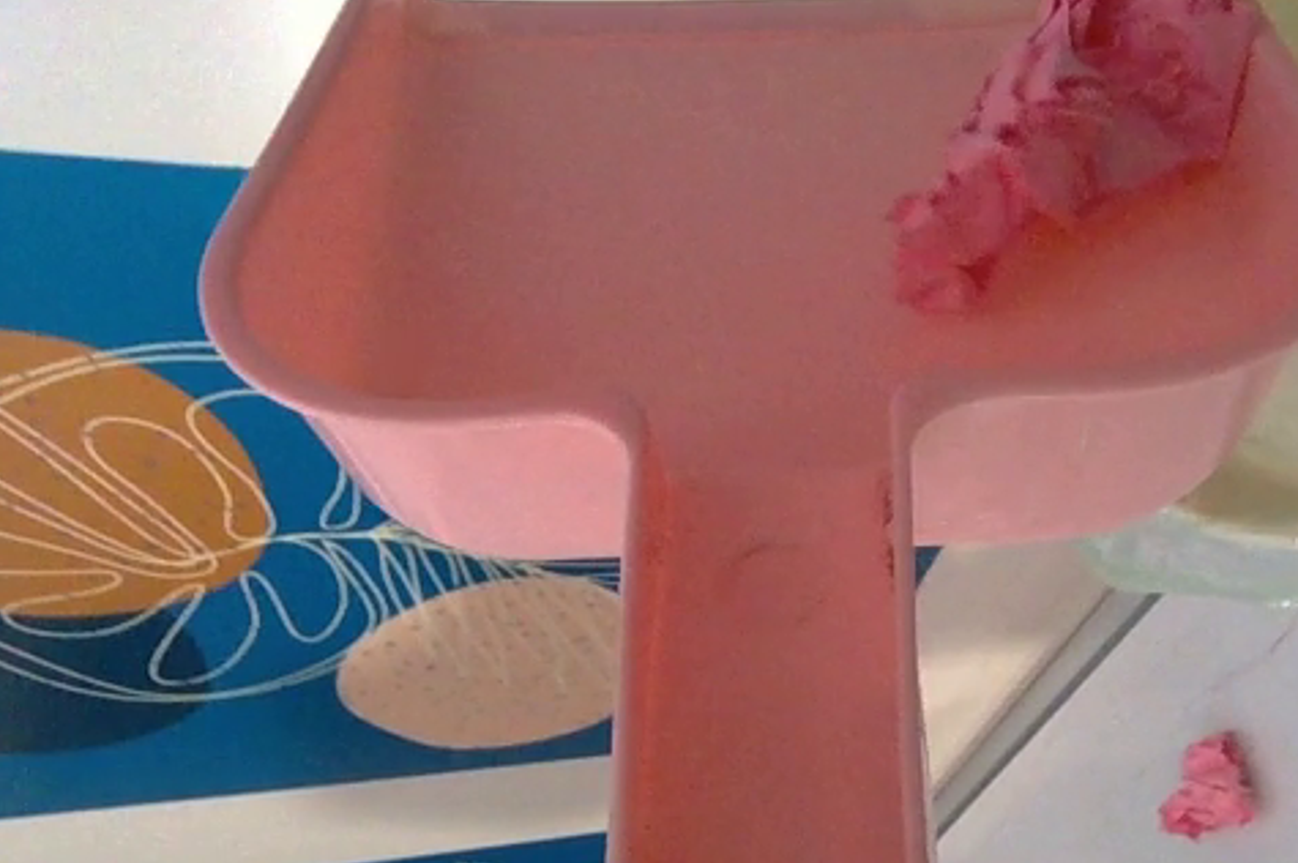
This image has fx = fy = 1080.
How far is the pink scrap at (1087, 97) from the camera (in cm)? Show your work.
True size ≈ 3.2 cm
Edges: (1013, 51), (1194, 163)
Size in pixels = √((1194 − 1013)² + (163 − 51)²) = 213 px
Distance = focal length × true size ÷ size in pixels = 1080 × 3.2 ÷ 213 = 16.2 cm
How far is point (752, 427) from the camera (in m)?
0.146
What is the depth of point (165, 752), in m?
0.559
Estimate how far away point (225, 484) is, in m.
0.419
